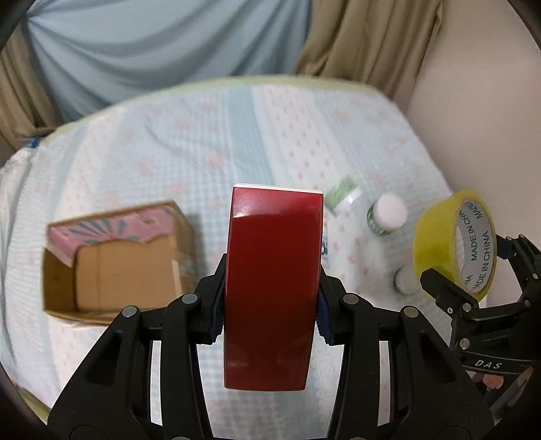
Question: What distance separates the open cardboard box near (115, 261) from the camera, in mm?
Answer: Around 289 millimeters.

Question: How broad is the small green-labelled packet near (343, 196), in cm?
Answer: 4.7 centimeters

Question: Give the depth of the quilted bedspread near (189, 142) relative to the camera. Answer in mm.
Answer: Roughly 424 millimeters from the viewpoint.

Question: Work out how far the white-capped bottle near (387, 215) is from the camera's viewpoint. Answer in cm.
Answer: Somewhere near 32.0 centimeters.

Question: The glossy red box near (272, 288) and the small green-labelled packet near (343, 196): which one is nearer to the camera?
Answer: Closer: the glossy red box

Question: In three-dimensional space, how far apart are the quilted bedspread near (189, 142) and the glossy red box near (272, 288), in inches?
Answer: Around 16.7 inches.

